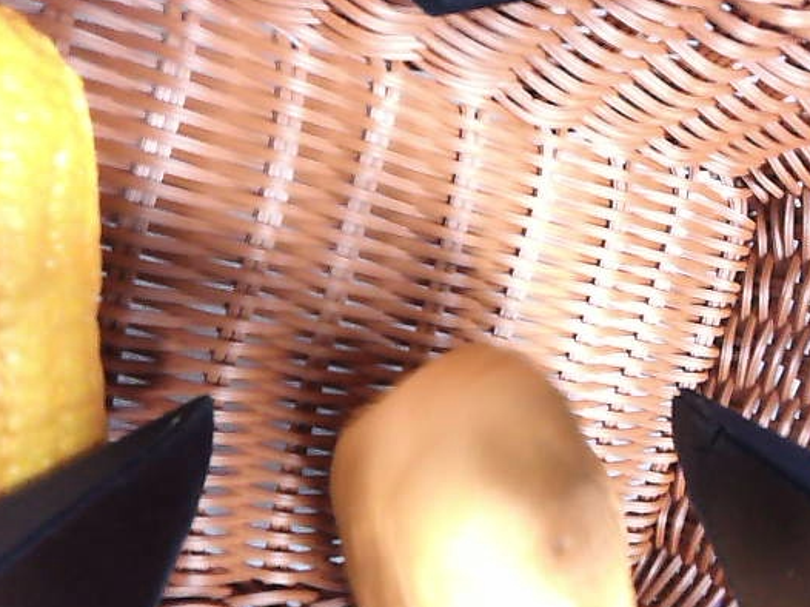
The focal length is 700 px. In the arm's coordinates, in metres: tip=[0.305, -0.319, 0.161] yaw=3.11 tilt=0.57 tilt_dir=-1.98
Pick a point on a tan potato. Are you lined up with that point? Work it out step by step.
Tan potato: at (476, 512)
Going straight down, the gripper lands at: (445, 415)
Gap right in the picture ≈ 0.003 m
Gap up in the picture ≈ -0.016 m
Picture right, in the arm's axes = (cos(yaw), sin(yaw)) = (cos(3.11), sin(3.11)) = (-1.000, 0.032)
Picture up, in the arm's axes = (-sin(yaw), cos(yaw)) = (-0.032, -1.000)
Move = gap right × picture right + gap up × picture up = 0.003 × (-1.000, 0.032) + (-0.016) × (-0.032, -1.000) = (-0.002, 0.016) m
Goal = tip + move = (0.305, -0.319) + (-0.002, 0.016) = (0.303, -0.303) m
Length of the move = √((-0.002)² + 0.016²) = 0.016 m
Lined up (within 0.02 m)? 0.016 < 0.02, so yes
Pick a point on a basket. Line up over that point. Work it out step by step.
Basket: at (652, 184)
Going straight down, the gripper lands at: (445, 415)
Gap right in the picture ≈ 0.069 m
Gap up in the picture ≈ 0.062 m
Picture right, in the arm's axes = (cos(yaw), sin(yaw)) = (cos(3.11), sin(3.11)) = (-1.000, 0.032)
Picture up, in the arm's axes = (-sin(yaw), cos(yaw)) = (-0.032, -1.000)
Move = gap right × picture right + gap up × picture up = 0.069 × (-1.000, 0.032) + 0.062 × (-0.032, -1.000) = (-0.071, -0.060) m
Goal = tip + move = (0.305, -0.319) + (-0.071, -0.060) = (0.234, -0.379) m
Length of the move = √((-0.071)² + (-0.060)²) = 0.093 m
Already lined up (within 0.02 m)? 0.093 ≥ 0.02, so no
